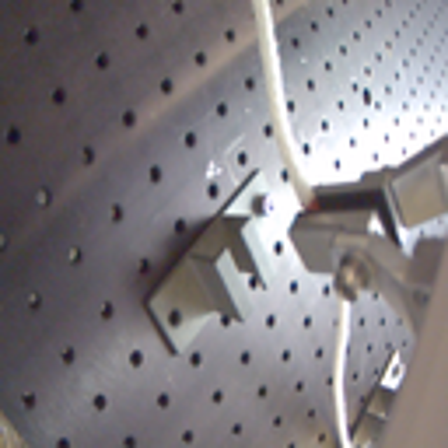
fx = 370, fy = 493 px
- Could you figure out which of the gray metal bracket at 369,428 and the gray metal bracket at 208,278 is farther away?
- That's the gray metal bracket at 369,428.
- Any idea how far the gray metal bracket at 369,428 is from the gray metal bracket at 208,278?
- They're about 20.2 centimeters apart.
